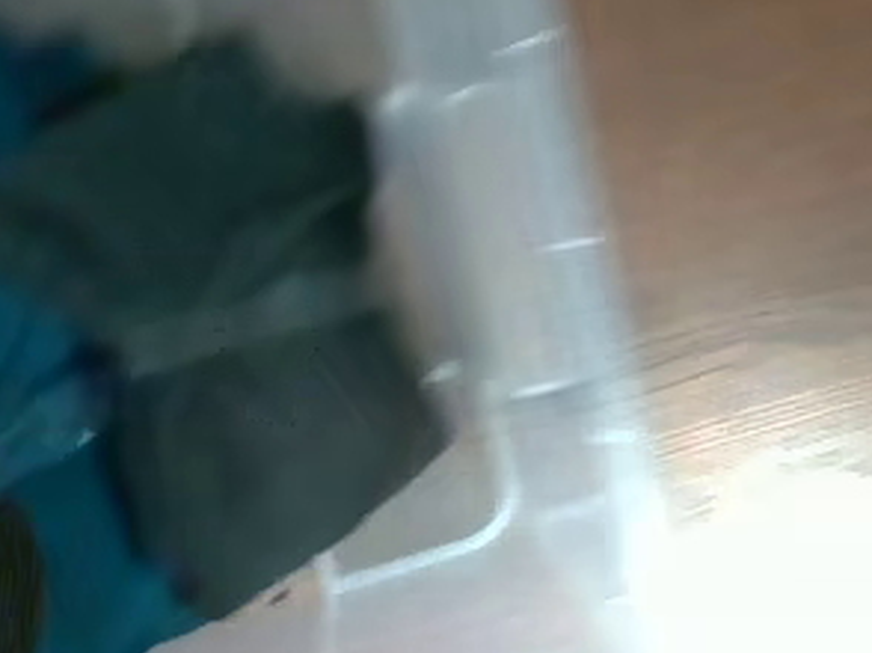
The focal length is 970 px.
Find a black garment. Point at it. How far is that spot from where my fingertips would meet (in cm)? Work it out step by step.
Where the fingertips would meet: at (499, 552), depth: about 9.5 cm
Black garment: at (170, 218), depth: about 26.8 cm
Forward = object depth - fingertip depth = 26.8 - 9.5 = 17.3 cm
Right of the fingertips: about -9.2 cm
Down from the fingertips: about -2.9 cm
Distance = sqrt(forward^2 + right^2 + down^2) = sqrt(17.3^2 + (-9.2)^2 + (-2.9)^2) = 19.8 cm
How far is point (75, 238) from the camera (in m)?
0.26
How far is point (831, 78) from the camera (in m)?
0.41
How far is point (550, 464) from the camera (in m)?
0.38
